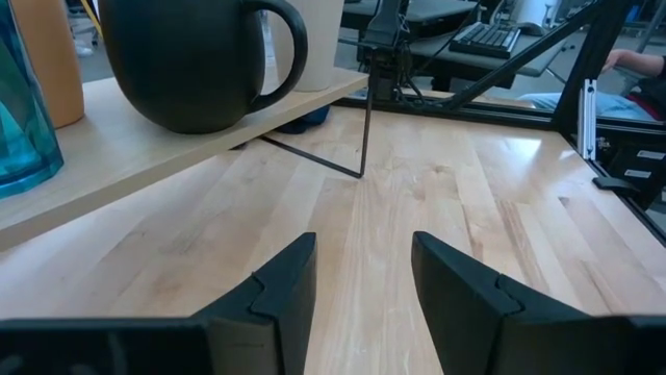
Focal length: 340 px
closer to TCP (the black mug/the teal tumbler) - the black mug
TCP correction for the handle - left 3.7 centimeters / up 8.5 centimeters
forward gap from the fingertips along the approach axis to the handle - 14.1 centimeters
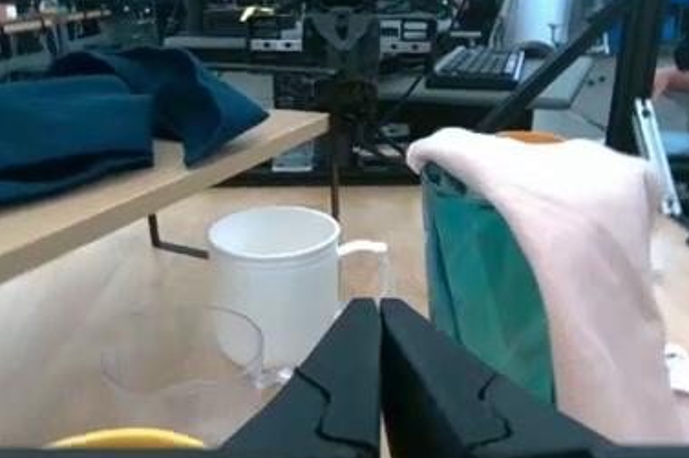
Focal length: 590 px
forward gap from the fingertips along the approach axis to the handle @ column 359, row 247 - 27.1 centimeters
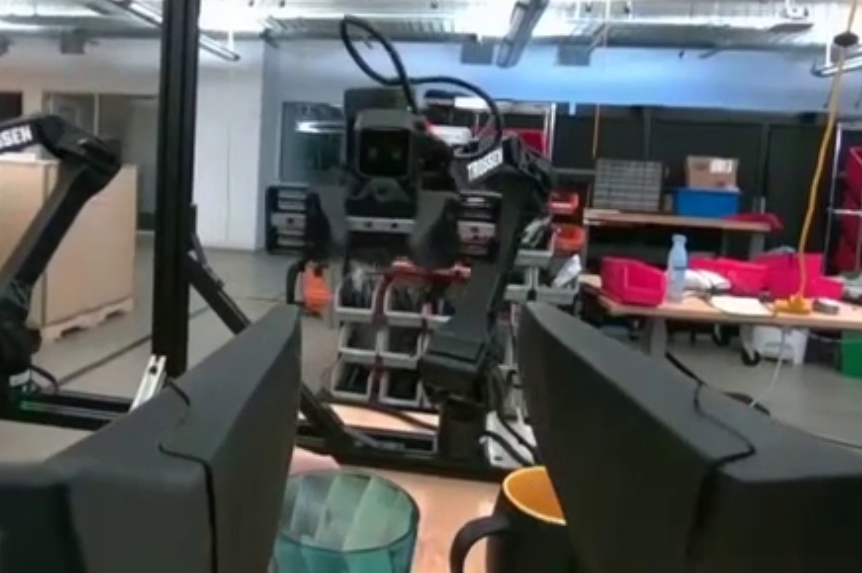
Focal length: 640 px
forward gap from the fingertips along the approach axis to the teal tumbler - 20.4 centimeters
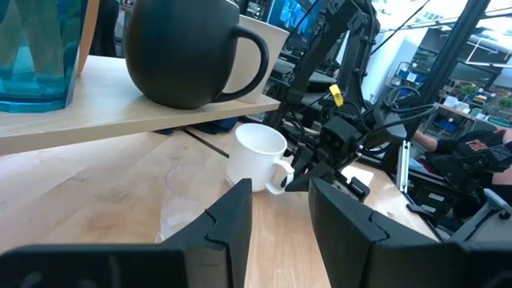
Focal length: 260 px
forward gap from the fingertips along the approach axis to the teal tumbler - 7.5 centimeters
